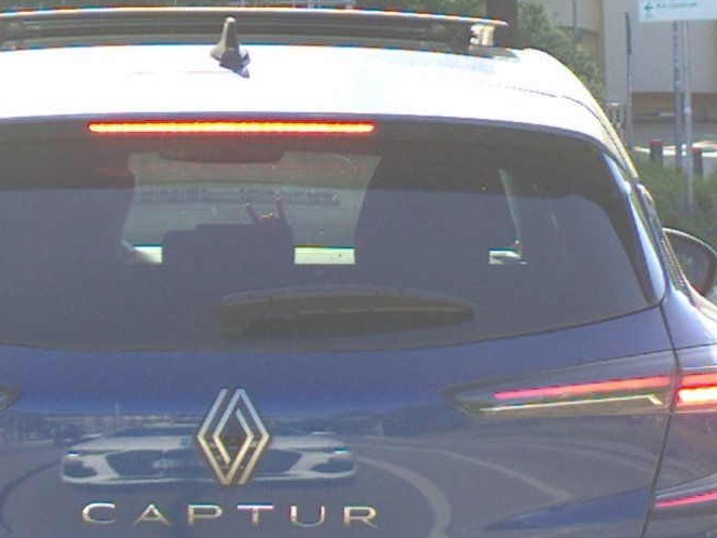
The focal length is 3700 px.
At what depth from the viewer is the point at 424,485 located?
4895 mm

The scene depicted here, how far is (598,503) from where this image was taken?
4.94 meters

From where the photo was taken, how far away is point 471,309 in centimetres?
495

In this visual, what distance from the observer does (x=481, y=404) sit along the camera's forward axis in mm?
4957

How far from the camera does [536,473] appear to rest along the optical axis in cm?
490

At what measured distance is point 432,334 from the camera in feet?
16.3

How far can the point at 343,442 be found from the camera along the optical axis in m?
4.89

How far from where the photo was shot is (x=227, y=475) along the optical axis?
4828mm

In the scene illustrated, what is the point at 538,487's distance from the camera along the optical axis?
4.90m
